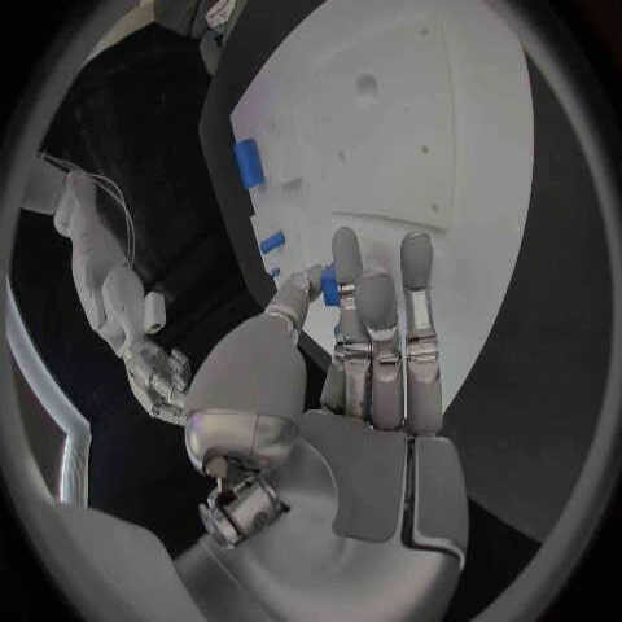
how far apart the point at [379, 214] and the point at [305, 248]
a) 4 centimeters
b) 12 centimeters
c) 7 centimeters
Answer: b
the depth at the point at [401, 134]?
a) 4 centimeters
b) 8 centimeters
c) 2 centimeters
Answer: b
What is the distance between the camera and the point at [386, 149]?
a) 6 centimeters
b) 9 centimeters
Answer: b
Estimate the distance that separates the point at [386, 149] and the point at [305, 134].
a) 15 centimeters
b) 9 centimeters
Answer: b
From the camera's point of view, is the point at [340, 123] or the point at [305, 134] farther away?
a) the point at [340, 123]
b) the point at [305, 134]
Answer: b
checking depth order, the point at [305, 248] or the point at [302, 121] nearer the camera?
a) the point at [305, 248]
b) the point at [302, 121]
Answer: b
How far away from the viewer does the point at [379, 214] sit?
a) 12 centimeters
b) 8 centimeters
Answer: a
